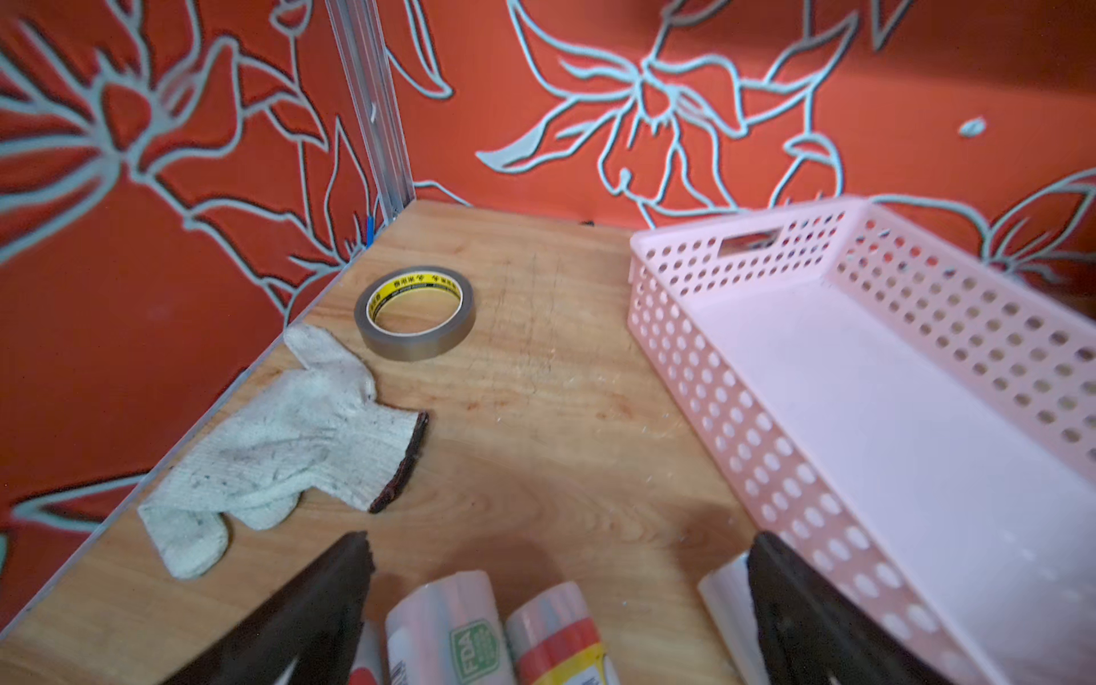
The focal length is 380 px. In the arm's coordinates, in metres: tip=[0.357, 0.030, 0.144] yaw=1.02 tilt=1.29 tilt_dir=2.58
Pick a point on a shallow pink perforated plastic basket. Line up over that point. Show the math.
Shallow pink perforated plastic basket: pixel (881, 383)
Going straight down, the gripper lands at: (544, 645)
Error right in the image: about 0.275 m
Error up in the image: about 0.167 m
Image right, in the arm's axes = (cos(yaw), sin(yaw)) = (cos(1.02), sin(1.02)) = (0.523, 0.852)
Image up, in the arm's axes = (-sin(yaw), cos(yaw)) = (-0.852, 0.523)
Move = error right * image right + error up * image up = 0.275 * (0.523, 0.852) + 0.167 * (-0.852, 0.523) = (0.002, 0.322) m
New position = tip + move = (0.357, 0.030) + (0.002, 0.322) = (0.359, 0.352) m
Distance to move = sqrt(0.002^2 + 0.322^2) = 0.322 m
Lined up before the move (within 0.02 m)? 0.322 >= 0.02, so no
